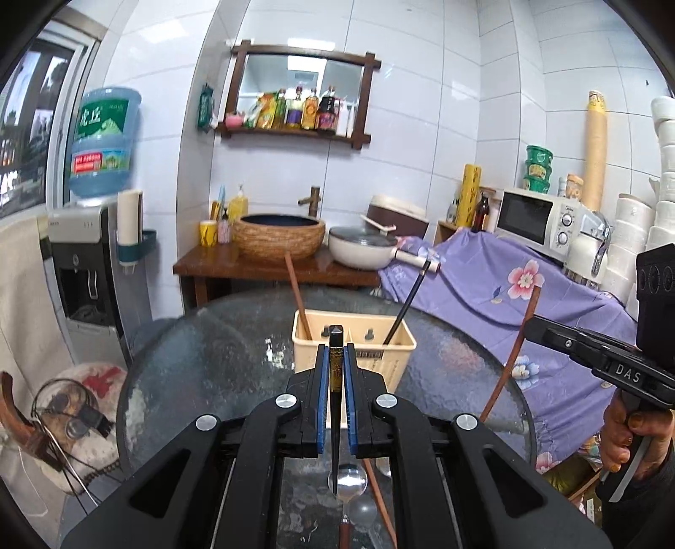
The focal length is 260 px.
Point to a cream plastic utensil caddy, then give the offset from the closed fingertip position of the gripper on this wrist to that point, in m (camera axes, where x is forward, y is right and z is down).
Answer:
(392, 359), offset (0.159, 0.064, 0.053)

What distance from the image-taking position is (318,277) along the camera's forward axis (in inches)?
36.98

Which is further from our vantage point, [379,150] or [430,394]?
[379,150]

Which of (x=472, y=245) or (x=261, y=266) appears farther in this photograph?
(x=472, y=245)

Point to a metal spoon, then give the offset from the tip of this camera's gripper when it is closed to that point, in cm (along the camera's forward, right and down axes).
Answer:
(346, 482), offset (10.6, 1.1, 19.4)

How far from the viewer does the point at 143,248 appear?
2.245 ft

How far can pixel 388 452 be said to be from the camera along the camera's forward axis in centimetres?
6.5

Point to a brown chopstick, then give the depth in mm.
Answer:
(297, 295), 325 mm

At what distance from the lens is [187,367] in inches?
15.57

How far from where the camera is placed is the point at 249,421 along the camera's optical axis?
70mm

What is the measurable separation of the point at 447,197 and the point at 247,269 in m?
1.194

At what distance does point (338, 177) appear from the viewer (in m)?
1.256

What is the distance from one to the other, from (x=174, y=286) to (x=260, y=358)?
27.63 inches

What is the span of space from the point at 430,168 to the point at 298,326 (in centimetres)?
135.1

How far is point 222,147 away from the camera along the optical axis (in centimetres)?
108.7

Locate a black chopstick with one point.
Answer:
(407,302)

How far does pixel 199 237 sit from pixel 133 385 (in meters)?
0.927

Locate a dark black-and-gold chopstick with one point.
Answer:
(336, 405)

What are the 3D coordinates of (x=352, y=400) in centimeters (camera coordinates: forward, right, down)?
(8.2, 0.5, 4.0)

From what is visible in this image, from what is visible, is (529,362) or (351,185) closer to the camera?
(529,362)

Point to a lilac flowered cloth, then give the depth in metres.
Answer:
[498,291], 0.875 metres

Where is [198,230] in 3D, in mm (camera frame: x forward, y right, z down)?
(1071, -651, -249)

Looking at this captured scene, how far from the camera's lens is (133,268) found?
0.673 m
